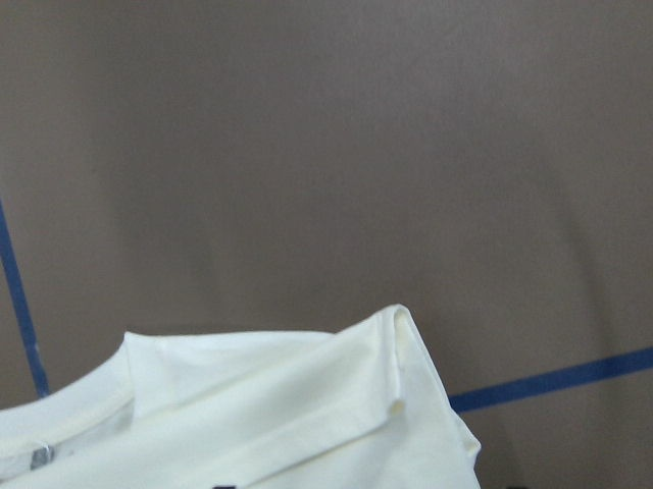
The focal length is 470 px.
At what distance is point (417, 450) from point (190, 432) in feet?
0.410

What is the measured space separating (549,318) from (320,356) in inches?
4.63

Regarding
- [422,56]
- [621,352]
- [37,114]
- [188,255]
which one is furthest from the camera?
[37,114]

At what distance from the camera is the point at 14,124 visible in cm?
29.9

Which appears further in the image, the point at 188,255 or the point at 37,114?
the point at 37,114

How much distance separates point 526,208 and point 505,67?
0.073 meters

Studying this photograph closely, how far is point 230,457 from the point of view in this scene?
0.259 metres

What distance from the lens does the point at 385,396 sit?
24.1 centimetres

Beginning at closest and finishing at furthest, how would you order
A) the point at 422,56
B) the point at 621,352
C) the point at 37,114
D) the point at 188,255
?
the point at 621,352
the point at 422,56
the point at 188,255
the point at 37,114

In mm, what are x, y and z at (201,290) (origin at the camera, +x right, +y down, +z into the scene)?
(-73, 28, 271)

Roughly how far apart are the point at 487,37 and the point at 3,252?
31.5 cm

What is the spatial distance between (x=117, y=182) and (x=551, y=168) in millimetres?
242

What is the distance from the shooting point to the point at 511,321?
0.237 metres

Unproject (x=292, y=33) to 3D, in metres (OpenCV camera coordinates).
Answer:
(-0.020, -0.118, 0.264)

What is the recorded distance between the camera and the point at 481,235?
0.791 feet

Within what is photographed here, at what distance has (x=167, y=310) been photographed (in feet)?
0.903

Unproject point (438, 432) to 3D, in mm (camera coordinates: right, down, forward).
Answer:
(54, 93, 232)

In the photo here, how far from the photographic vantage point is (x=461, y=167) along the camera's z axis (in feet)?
0.799

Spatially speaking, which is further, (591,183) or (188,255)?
(188,255)

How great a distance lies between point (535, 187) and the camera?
23.6 cm

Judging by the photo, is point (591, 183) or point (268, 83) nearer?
point (591, 183)

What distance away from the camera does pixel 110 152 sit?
285 mm

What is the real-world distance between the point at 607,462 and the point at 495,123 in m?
0.174
